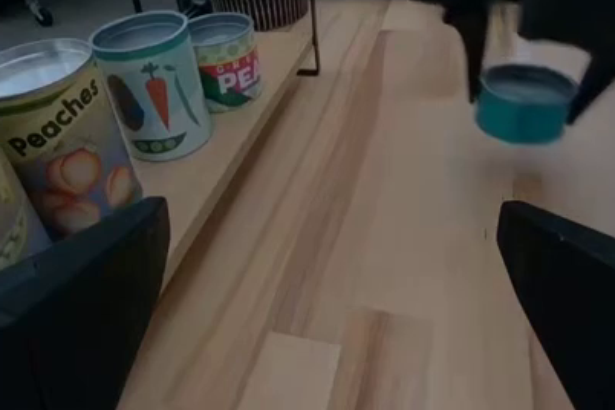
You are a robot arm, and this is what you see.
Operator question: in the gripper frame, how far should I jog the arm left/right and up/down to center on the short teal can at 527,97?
14.0 cm right, 2.9 cm down

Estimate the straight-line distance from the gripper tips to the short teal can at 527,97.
Approximately 26.3 cm

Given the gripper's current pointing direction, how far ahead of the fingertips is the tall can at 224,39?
Approximately 29.0 cm

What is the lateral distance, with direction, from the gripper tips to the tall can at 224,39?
7.0 cm left

